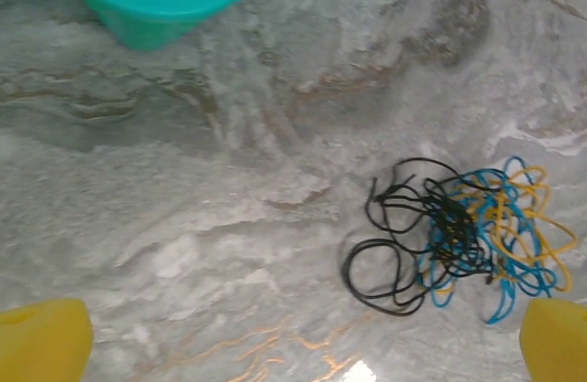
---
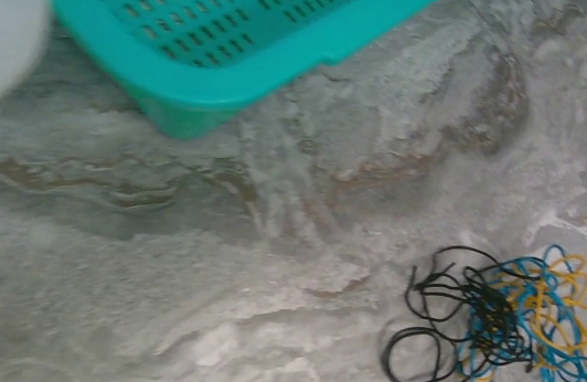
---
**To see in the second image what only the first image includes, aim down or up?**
down

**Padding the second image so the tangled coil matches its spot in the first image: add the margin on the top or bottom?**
bottom

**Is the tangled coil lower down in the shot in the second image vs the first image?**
yes

